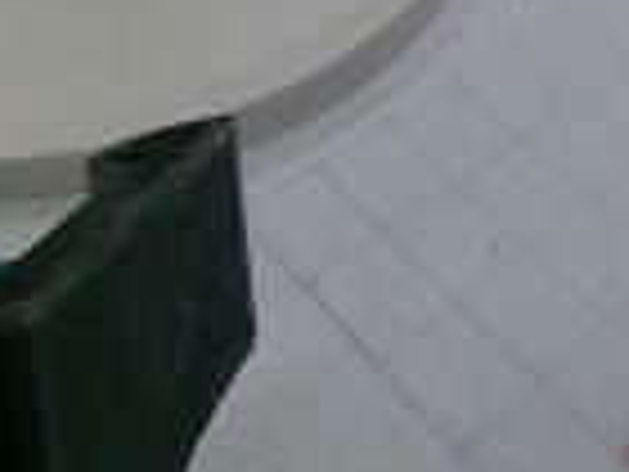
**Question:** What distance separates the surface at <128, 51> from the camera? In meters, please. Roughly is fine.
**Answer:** about 0.24 m

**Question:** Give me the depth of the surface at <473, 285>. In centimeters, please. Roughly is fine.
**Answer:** about 20 cm

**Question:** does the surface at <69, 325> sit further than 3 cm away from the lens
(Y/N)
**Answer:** Y

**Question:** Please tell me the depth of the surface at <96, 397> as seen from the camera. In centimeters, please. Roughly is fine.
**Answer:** about 8 cm

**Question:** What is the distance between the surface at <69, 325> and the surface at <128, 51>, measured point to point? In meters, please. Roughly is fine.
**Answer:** about 0.17 m

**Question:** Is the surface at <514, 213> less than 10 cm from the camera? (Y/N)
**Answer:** N

